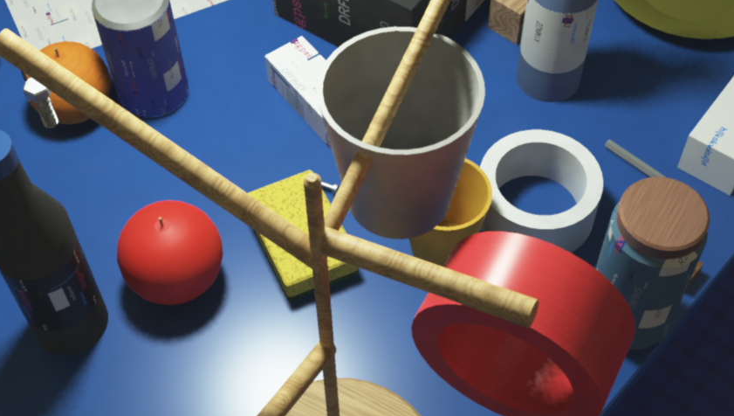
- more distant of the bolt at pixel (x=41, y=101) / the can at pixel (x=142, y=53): can
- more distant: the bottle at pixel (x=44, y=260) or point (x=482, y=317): bottle at pixel (x=44, y=260)
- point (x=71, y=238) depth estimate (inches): 31.2
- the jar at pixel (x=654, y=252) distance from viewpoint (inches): 30.0
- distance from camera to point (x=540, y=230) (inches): 35.0
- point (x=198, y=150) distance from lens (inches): 39.3
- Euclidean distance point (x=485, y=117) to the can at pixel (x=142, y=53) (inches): 12.3
